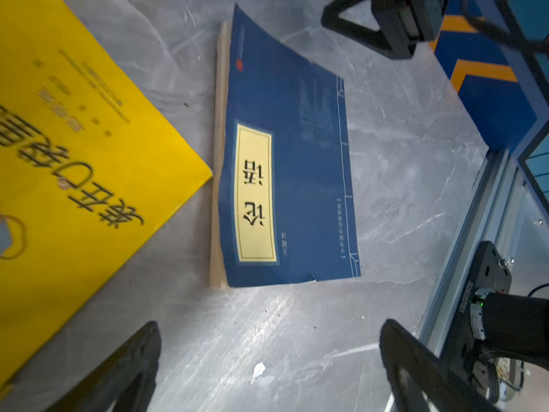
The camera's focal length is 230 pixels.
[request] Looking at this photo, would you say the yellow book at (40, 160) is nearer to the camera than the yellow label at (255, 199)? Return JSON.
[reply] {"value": true}
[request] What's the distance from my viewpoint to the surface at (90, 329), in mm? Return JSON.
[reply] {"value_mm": 126}
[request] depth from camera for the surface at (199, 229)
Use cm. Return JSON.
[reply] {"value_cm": 16.0}
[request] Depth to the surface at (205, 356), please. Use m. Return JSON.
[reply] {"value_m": 0.148}
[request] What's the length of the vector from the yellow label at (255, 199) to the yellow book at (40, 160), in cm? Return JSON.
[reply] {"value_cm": 11.8}
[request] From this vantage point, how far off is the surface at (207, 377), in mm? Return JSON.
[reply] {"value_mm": 146}
